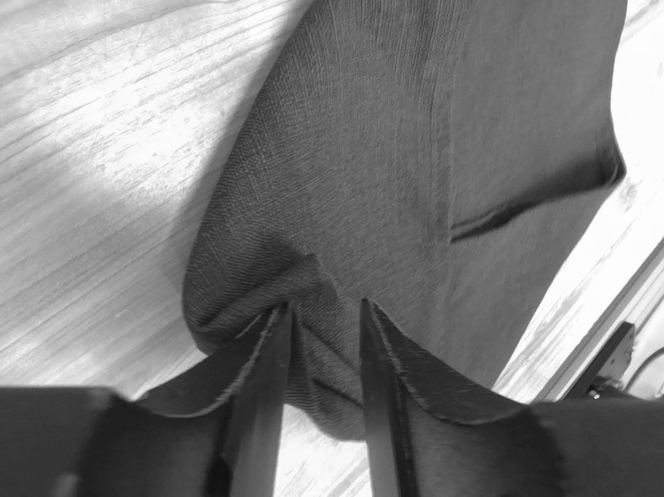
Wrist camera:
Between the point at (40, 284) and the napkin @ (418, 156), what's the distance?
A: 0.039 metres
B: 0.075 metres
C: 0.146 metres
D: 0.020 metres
C

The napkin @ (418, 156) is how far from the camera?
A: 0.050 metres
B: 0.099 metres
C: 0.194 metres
C

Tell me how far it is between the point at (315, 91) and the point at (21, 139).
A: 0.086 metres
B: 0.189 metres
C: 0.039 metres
A

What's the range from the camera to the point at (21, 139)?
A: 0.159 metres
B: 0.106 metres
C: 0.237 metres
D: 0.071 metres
B

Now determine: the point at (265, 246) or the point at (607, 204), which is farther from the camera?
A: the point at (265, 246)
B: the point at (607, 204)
B

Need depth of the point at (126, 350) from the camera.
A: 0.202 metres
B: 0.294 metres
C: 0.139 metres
C

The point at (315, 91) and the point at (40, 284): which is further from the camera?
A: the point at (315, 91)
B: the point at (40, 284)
A

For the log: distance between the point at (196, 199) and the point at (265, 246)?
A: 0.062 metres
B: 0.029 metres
B

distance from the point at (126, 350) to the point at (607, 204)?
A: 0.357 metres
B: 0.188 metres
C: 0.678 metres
A

